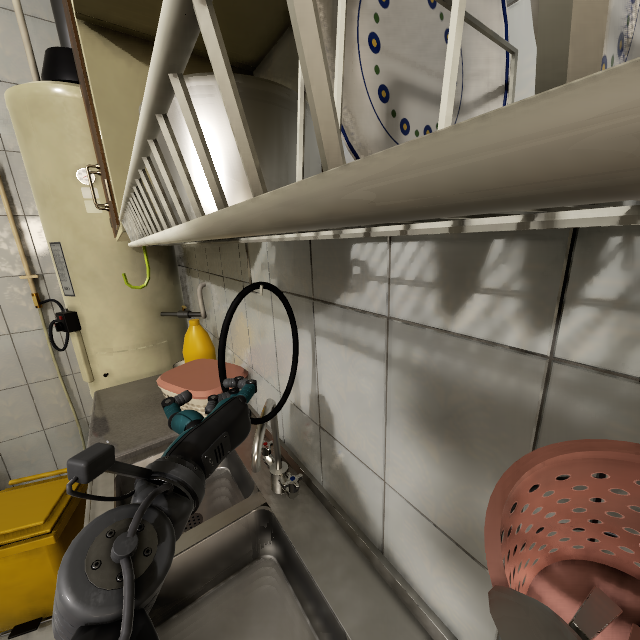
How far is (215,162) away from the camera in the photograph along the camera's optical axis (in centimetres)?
28.8

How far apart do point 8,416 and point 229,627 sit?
1.84 metres

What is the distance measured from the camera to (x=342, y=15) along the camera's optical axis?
0.11 metres

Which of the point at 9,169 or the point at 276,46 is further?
the point at 9,169

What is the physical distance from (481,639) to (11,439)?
233.8 cm

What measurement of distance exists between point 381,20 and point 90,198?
148.7cm

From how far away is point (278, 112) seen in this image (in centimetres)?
29.5

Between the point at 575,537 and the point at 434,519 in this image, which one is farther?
the point at 434,519

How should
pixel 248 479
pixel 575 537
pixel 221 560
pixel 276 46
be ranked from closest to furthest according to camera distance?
pixel 575 537
pixel 276 46
pixel 221 560
pixel 248 479

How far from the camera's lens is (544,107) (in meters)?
0.02

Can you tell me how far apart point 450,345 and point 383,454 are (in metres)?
0.25

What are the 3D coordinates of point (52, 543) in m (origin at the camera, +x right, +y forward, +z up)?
(-0.981, 1.049, -0.820)

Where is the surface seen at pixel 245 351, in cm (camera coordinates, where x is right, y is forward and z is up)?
(-26.1, 100.3, -11.1)

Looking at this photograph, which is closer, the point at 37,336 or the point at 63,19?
the point at 63,19

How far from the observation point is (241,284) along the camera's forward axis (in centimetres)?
90.7

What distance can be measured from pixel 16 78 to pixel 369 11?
217.9 centimetres

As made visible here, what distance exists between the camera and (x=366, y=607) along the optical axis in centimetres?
49.8

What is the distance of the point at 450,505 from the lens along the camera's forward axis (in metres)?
0.39

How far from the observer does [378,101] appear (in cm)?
15.2

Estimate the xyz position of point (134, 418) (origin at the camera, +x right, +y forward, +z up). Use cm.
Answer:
(-67.3, 103.8, -35.8)

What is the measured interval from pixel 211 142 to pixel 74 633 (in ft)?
1.26

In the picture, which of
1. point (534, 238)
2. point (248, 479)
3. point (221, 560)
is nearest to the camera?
point (534, 238)

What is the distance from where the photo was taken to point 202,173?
291 mm
